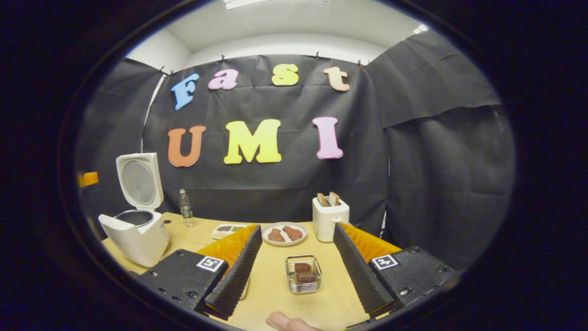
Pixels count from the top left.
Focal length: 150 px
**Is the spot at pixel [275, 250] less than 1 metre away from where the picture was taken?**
yep

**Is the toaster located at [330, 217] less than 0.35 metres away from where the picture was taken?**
nope

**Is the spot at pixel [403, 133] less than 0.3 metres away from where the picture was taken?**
nope

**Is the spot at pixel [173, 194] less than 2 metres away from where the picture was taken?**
yep

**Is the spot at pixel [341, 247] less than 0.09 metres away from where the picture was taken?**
nope

